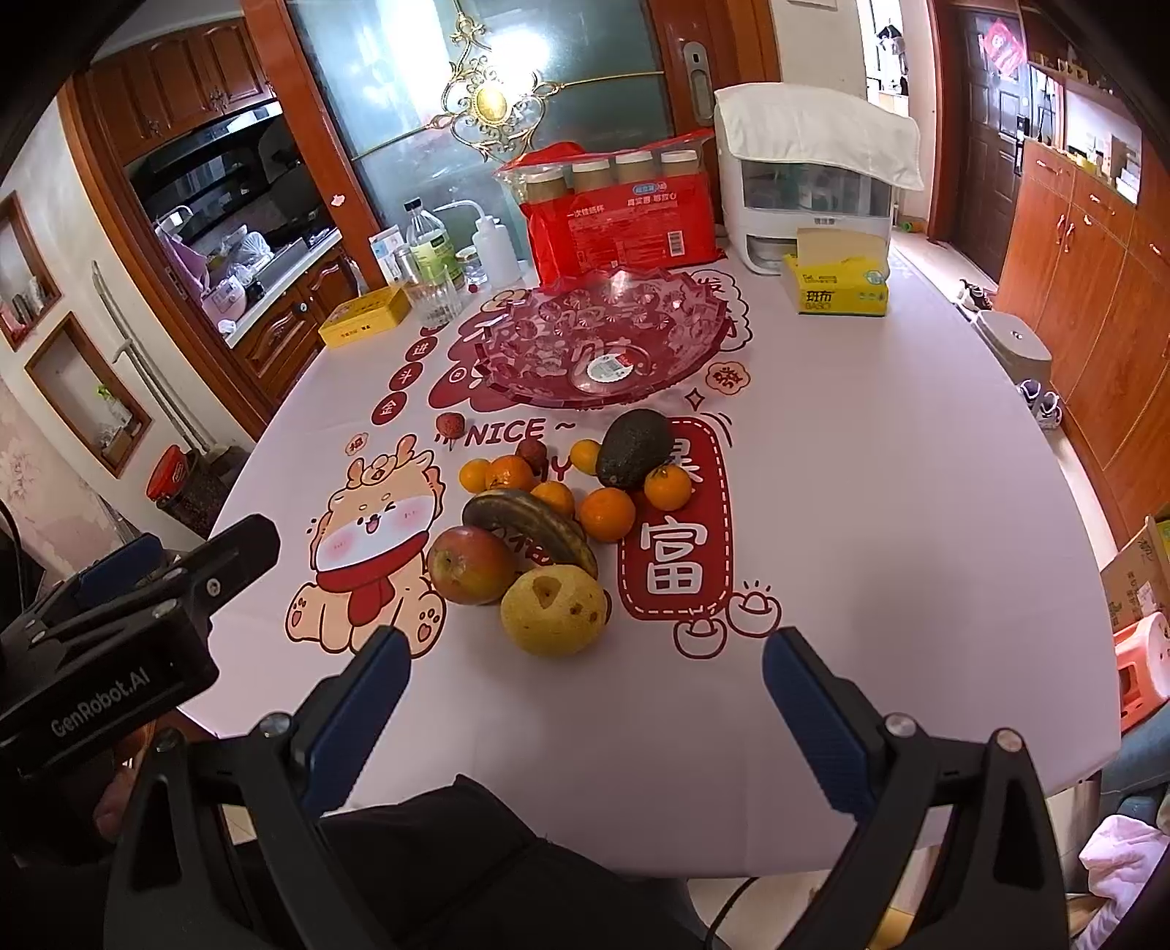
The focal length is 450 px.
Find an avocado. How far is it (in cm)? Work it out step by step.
Pixel: (640, 443)
Opposite edges: (599, 481), (665, 417)
Size in pixels = √((665 − 599)² + (481 − 417)²) = 92 px
Real size ≈ 7.9 cm
Depth = focal length × real size / size in pixels = 450 × 7.9 / 92 = 38.6 cm
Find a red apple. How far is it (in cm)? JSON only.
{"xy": [469, 562], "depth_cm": 32.9}
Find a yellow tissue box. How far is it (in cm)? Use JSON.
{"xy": [847, 288], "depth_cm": 45.6}
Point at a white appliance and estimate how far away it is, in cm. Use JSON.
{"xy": [806, 156], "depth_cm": 38.5}
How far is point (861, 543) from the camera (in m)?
0.322
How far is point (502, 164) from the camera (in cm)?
63.1
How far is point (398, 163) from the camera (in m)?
0.619
